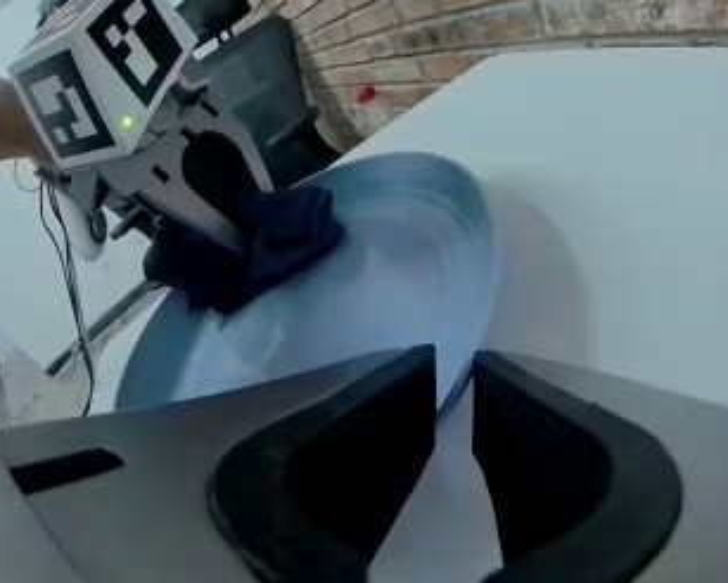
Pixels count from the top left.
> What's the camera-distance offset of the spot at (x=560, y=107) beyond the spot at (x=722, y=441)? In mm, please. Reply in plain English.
By about 152 mm.
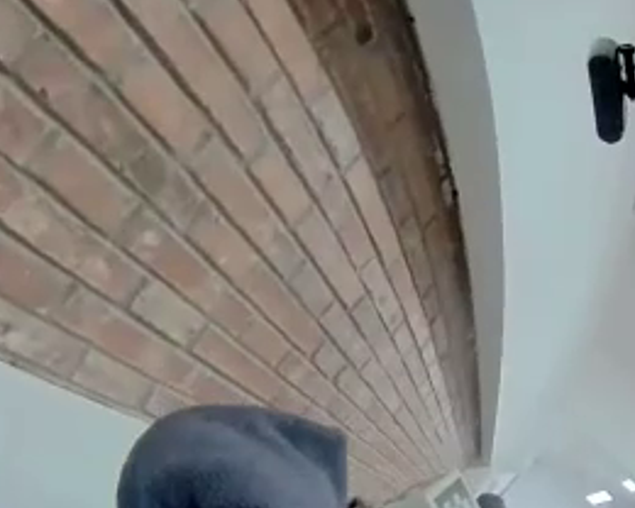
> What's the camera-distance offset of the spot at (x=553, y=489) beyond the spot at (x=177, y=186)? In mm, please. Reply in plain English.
By about 2641 mm.
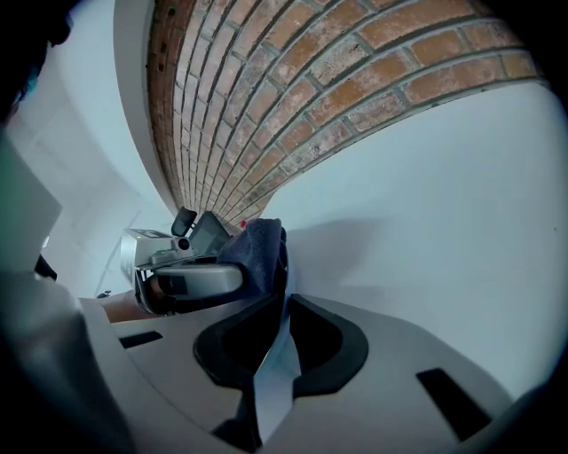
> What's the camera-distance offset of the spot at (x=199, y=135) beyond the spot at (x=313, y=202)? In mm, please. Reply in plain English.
By about 154 mm.
